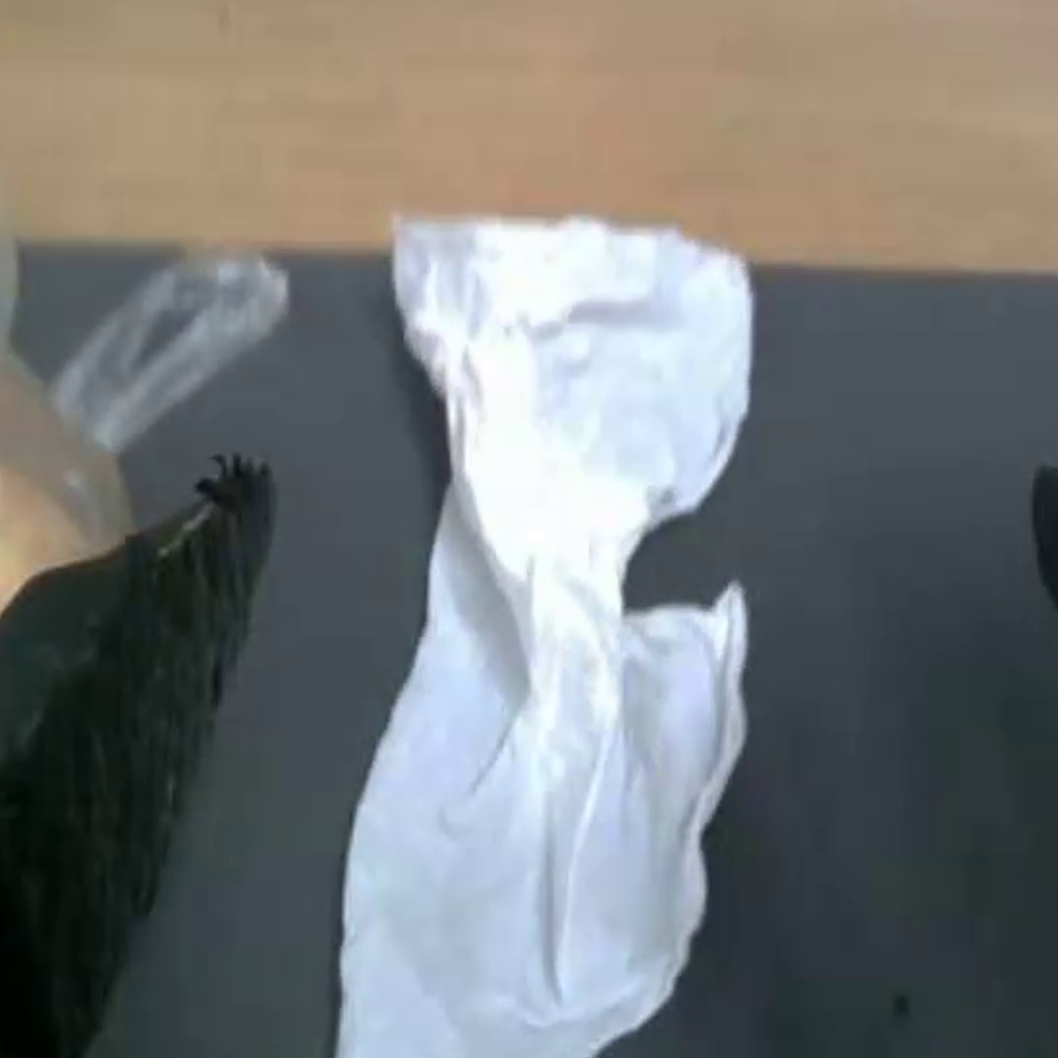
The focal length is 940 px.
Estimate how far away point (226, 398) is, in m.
0.228
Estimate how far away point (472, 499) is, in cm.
19.4
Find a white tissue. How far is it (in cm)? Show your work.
Position in the image: (560, 746)
Opposite edges: (415, 660), (739, 685)
Size in the image = √((739 − 415)² + (685 − 660)²) = 325 px
Actual size ≈ 6.4 cm
Depth = focal length × actual size / size in the image = 940 × 6.4 / 325 = 18.5 cm
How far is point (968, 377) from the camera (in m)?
0.261
